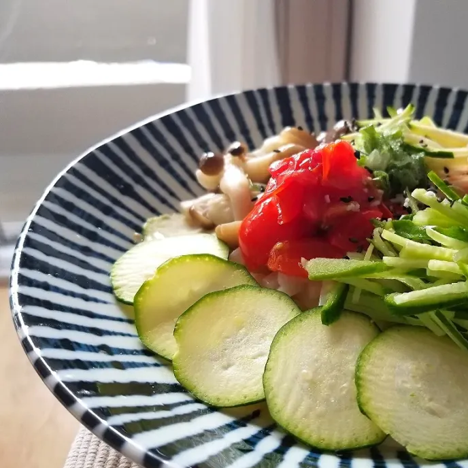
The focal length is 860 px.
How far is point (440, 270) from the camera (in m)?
0.246
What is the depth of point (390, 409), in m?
0.228
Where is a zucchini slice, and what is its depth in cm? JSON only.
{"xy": [429, 394], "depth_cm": 23.2}
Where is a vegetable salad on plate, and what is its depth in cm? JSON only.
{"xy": [381, 286], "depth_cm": 25.5}
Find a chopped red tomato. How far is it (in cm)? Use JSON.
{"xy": [311, 210], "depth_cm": 27.6}
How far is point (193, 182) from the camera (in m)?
0.336
